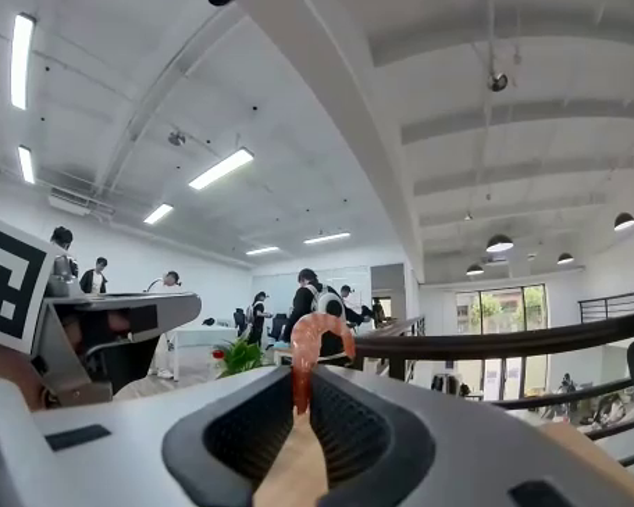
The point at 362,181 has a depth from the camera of 4.29m.
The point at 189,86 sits 2.01m from the camera.
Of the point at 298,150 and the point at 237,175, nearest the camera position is the point at 298,150.
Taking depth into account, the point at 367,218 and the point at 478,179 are 2.96m apart.
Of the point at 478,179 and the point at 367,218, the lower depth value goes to the point at 478,179.
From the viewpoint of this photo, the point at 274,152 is 3.46m away.
